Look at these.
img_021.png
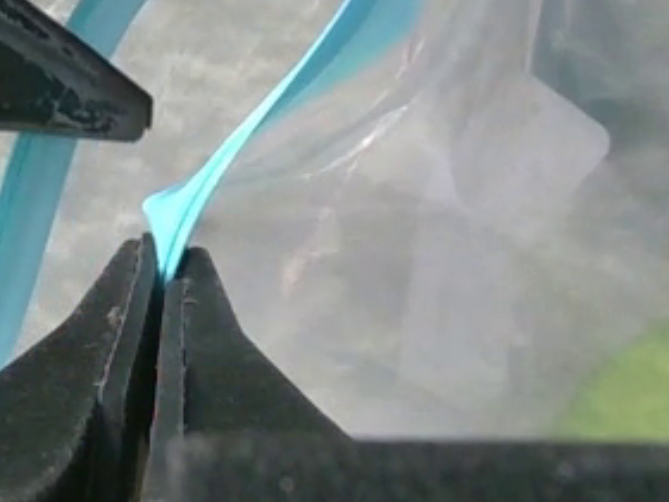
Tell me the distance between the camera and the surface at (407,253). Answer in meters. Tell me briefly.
0.377 meters, roughly.

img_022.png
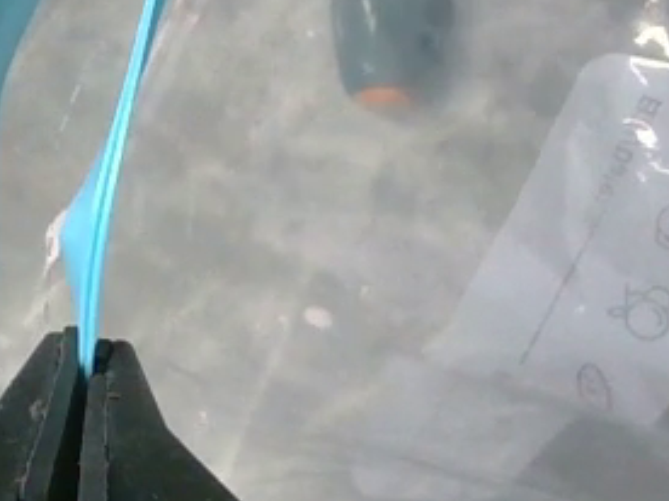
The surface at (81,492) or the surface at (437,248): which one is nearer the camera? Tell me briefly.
That's the surface at (81,492).

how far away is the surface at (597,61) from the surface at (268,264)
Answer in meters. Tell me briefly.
Looks like 0.104 meters.

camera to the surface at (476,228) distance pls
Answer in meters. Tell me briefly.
It's 0.298 meters away.

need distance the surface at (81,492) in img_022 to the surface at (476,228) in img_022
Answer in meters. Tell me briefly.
Around 0.219 meters.

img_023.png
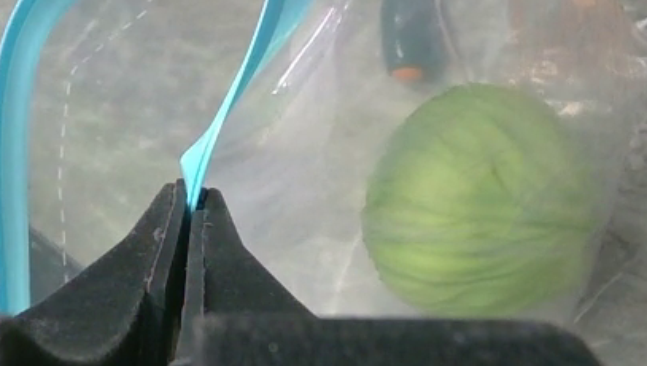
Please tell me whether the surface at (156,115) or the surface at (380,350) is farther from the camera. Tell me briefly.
The surface at (156,115) sits farther back.

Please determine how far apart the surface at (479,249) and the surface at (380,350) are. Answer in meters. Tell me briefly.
Looks like 0.298 meters.

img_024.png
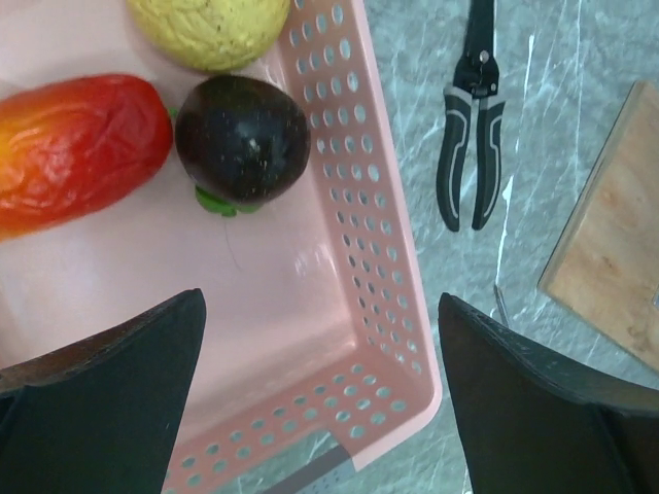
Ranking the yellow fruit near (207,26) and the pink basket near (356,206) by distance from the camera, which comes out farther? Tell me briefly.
It would be the pink basket.

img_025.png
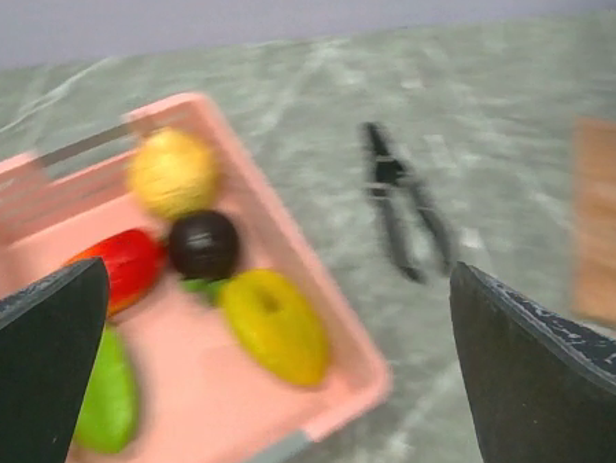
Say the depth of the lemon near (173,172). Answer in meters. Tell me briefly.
0.463 meters from the camera.

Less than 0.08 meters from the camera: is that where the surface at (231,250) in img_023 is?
no

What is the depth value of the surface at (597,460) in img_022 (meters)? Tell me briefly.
Its depth is about 0.290 meters.

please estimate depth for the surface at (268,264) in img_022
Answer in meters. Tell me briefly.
Approximately 0.311 meters.

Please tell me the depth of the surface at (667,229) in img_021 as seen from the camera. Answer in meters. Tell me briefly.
Depth: 0.342 meters.

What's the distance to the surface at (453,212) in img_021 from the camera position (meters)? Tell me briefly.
It's 0.370 meters away.

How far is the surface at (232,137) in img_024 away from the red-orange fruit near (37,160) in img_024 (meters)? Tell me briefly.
I'd say 0.076 meters.

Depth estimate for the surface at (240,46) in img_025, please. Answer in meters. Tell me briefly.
Depth: 0.648 meters.

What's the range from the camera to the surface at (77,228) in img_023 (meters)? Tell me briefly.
Looks like 0.467 meters.

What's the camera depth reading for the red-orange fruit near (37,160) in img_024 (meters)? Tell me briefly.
Estimated at 0.173 meters.

